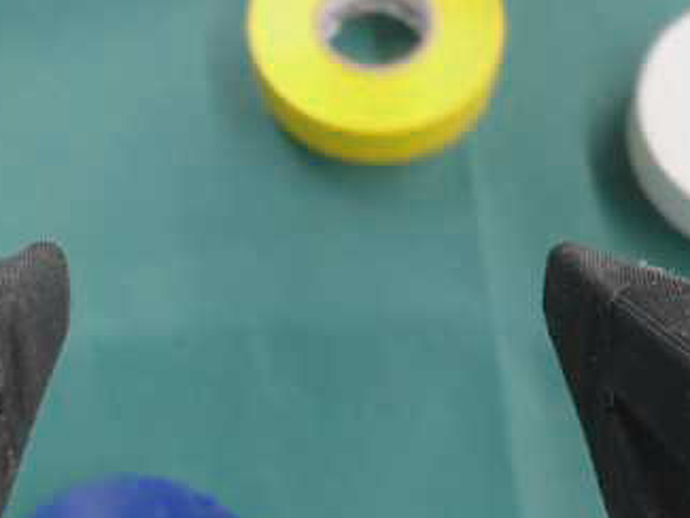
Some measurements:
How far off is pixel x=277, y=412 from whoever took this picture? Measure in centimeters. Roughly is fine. Around 37 cm
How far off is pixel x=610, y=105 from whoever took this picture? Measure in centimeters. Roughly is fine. Around 42 cm
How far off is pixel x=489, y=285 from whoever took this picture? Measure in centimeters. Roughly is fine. Around 39 cm
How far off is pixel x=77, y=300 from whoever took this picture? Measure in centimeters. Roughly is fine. Around 38 cm
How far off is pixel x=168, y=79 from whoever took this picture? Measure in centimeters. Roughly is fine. Around 42 cm
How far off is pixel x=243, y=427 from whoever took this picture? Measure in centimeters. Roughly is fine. Around 37 cm
